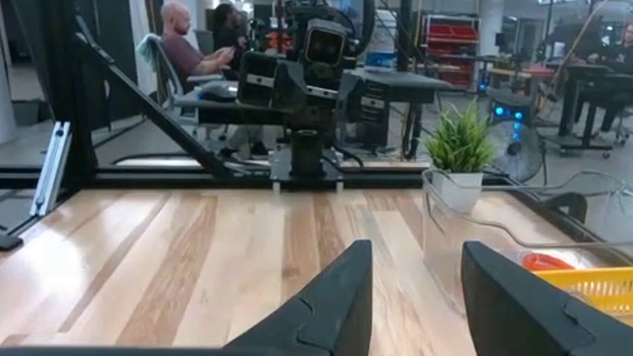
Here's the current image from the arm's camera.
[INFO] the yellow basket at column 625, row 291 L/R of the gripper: Right.
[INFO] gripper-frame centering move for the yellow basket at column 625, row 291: Right by 22 centimetres / down by 19 centimetres.
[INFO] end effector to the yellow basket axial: 25 centimetres.
